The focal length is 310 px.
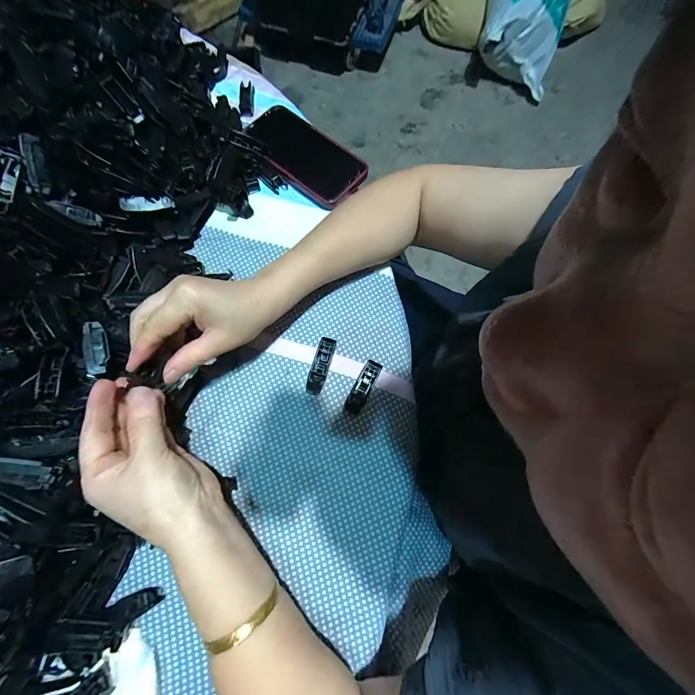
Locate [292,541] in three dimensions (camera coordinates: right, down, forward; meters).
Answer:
(-0.050, 0.174, 0.281)

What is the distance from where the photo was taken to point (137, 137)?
30.9 cm

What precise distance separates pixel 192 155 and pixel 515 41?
178.9 centimetres

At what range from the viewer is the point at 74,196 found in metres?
0.298

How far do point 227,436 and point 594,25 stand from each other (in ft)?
8.588

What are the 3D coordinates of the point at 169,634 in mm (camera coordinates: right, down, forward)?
(-151, 243, 266)

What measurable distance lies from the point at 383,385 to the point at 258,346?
0.450 feet

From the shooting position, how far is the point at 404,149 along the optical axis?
59.62 inches

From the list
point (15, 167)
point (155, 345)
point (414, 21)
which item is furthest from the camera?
point (414, 21)

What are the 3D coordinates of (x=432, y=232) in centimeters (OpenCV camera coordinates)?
(9.0, -12.2, 33.3)

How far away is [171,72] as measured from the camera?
1.223ft

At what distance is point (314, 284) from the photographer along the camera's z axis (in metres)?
0.307

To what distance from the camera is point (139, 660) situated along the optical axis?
0.250 metres

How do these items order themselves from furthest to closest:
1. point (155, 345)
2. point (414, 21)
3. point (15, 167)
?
point (414, 21) → point (15, 167) → point (155, 345)

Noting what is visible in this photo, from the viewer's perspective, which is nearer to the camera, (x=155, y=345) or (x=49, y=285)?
(x=155, y=345)

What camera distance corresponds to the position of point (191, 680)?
0.844ft

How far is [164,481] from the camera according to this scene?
0.664 feet

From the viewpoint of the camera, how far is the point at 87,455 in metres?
0.212

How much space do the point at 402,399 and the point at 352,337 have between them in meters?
0.082

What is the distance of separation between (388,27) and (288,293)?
2093 millimetres

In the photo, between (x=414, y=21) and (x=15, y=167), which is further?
(x=414, y=21)

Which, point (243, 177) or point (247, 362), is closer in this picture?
point (247, 362)

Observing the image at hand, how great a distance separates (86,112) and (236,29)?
74.47 inches
